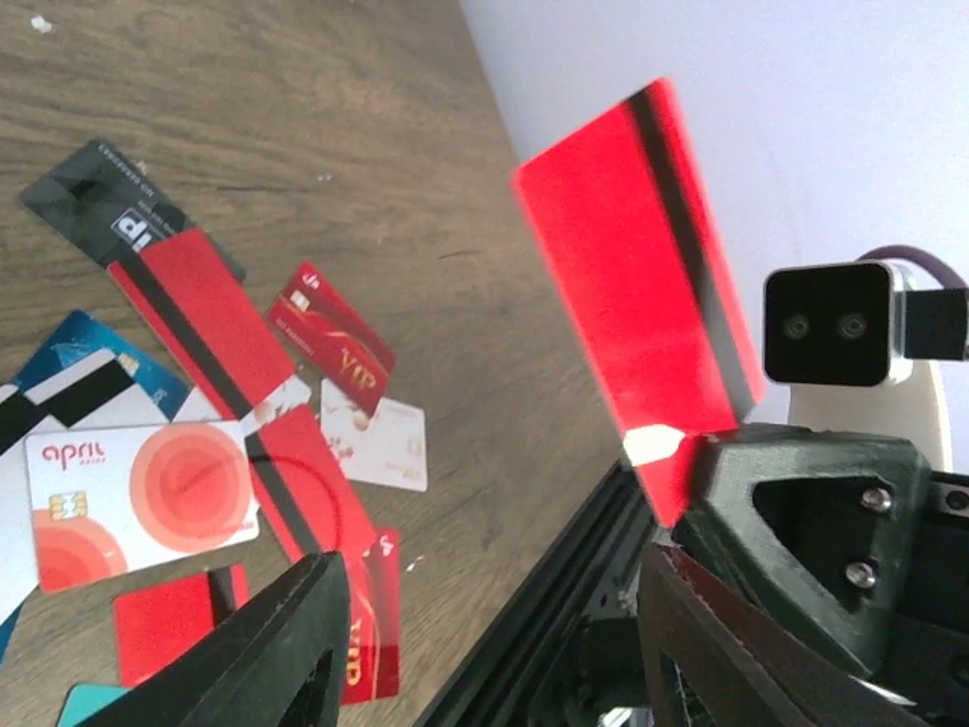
Q1. Nearer to the end effector: the white card at [382, 450] or the blue card marked VIP at [82, 333]?
A1. the blue card marked VIP

